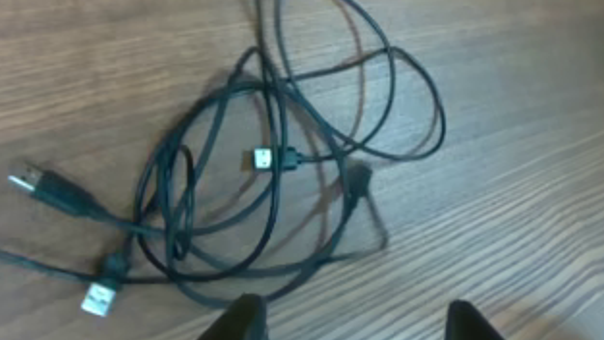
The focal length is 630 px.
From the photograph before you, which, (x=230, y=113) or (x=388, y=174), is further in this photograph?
(x=388, y=174)

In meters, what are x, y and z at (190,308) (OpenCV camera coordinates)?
(-0.061, 0.076, 0.368)

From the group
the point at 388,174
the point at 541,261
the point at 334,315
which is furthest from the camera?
the point at 541,261

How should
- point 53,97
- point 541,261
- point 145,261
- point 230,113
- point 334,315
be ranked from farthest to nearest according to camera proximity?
point 541,261 > point 334,315 > point 230,113 > point 145,261 > point 53,97

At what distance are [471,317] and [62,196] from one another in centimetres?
28.1

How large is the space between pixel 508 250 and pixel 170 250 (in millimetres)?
291

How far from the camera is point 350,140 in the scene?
1.420 ft

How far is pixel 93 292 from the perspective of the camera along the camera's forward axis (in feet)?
1.108

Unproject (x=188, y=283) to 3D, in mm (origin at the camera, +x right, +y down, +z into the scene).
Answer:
(-63, 63, 368)

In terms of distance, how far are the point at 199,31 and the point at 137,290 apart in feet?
0.495

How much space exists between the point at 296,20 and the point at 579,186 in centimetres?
33.5

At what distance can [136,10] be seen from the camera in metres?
0.356

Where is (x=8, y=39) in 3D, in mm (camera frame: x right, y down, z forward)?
(-145, -66, 322)

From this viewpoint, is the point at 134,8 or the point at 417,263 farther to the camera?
the point at 417,263

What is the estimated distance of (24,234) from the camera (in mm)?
324

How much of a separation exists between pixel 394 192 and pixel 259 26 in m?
0.153

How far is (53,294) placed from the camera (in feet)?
1.084

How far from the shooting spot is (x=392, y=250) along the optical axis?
1.474ft

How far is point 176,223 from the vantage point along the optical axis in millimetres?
363

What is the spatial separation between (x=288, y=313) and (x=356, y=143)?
0.121 meters

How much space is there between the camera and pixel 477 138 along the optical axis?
0.503 meters

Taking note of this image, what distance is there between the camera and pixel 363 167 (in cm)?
43.8

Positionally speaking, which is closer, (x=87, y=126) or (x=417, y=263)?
(x=87, y=126)
